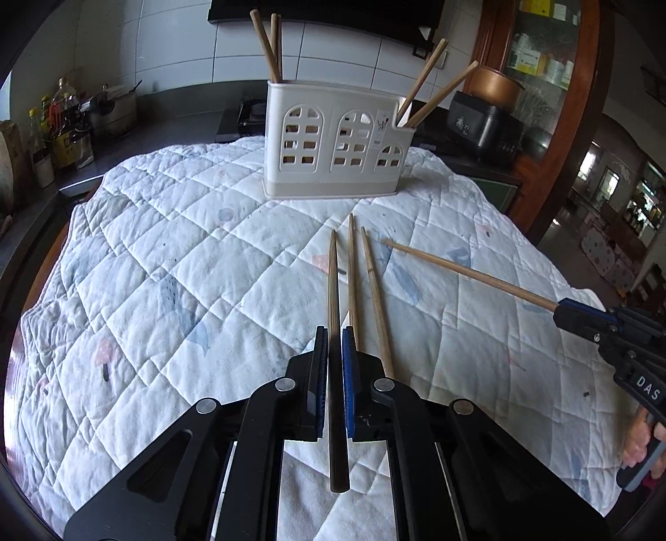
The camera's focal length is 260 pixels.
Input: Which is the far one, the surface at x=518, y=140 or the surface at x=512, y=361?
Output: surface at x=518, y=140
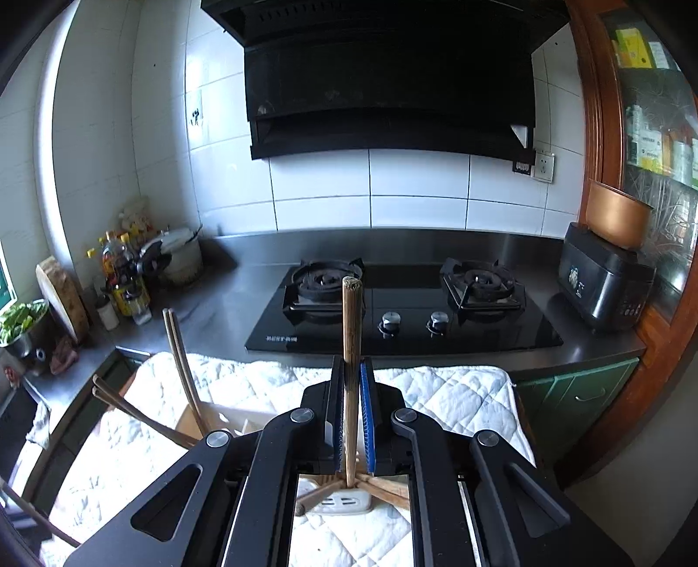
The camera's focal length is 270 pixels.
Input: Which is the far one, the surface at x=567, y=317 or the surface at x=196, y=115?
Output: surface at x=196, y=115
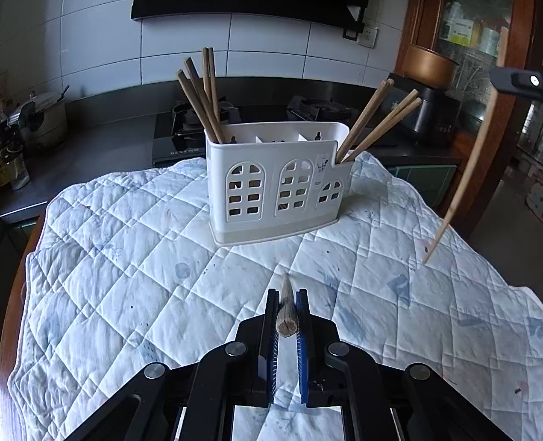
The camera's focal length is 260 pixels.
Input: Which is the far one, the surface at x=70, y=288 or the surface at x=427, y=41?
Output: surface at x=427, y=41
